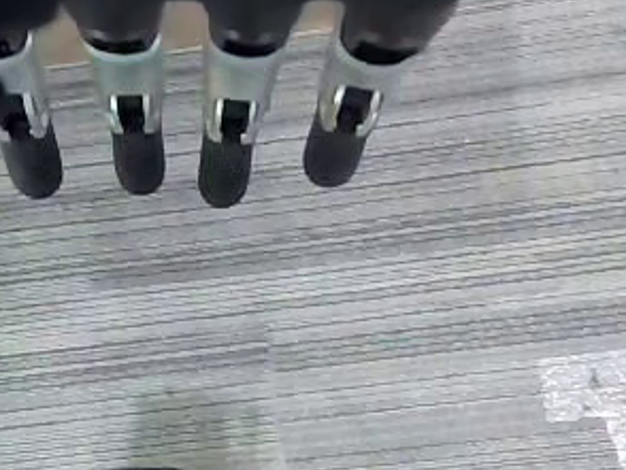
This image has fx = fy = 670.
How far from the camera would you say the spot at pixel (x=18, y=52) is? 16.8 centimetres
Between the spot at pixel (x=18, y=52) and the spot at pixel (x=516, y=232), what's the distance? 57.0 centimetres
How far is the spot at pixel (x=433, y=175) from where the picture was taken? 68.7 centimetres
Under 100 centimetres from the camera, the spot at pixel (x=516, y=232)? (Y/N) Y
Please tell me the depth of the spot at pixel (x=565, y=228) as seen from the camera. 68.2 centimetres
